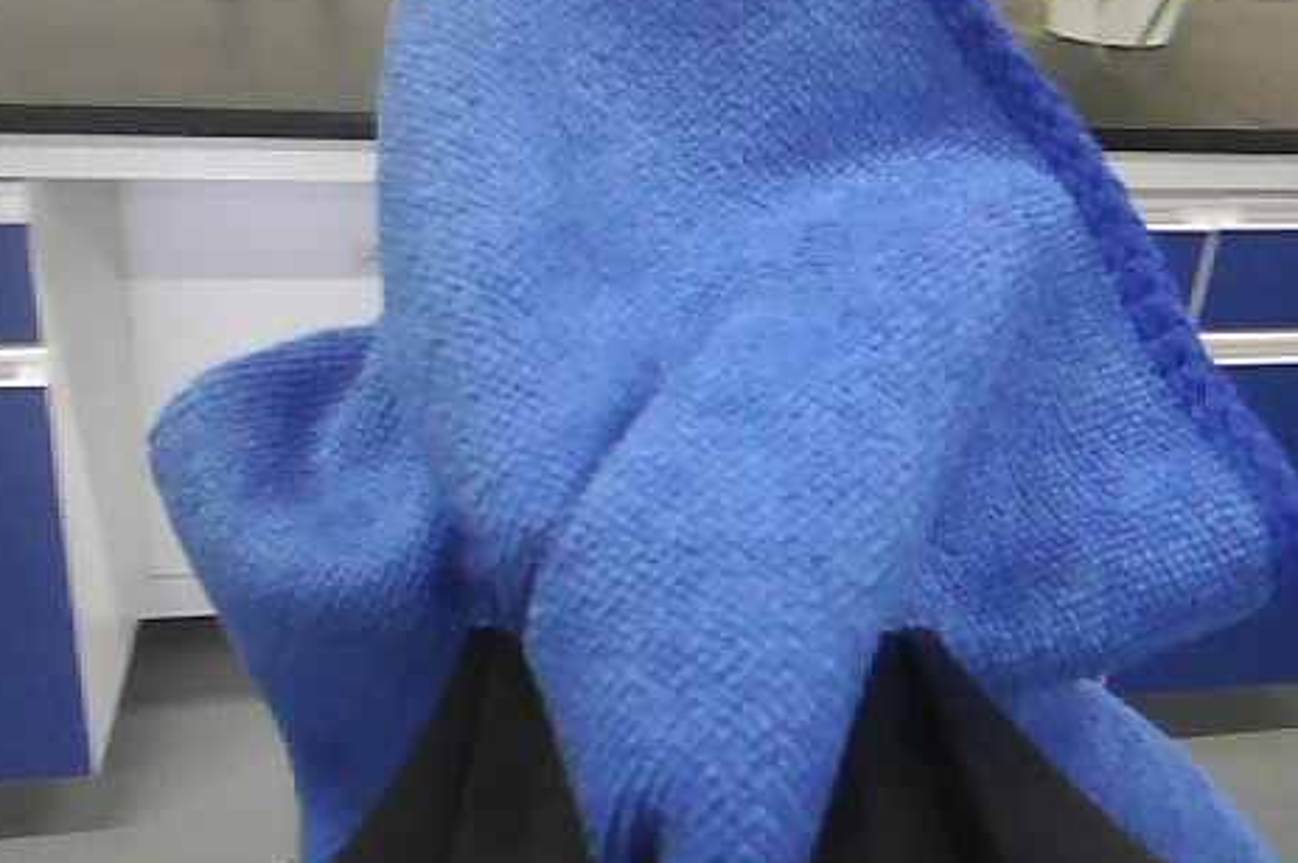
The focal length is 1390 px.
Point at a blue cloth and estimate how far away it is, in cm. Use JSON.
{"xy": [755, 379], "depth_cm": 11.4}
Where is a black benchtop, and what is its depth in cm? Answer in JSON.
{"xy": [29, 29], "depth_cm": 133.9}
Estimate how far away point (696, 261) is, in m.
0.122
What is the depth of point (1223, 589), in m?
0.123
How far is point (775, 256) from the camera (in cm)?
12.2
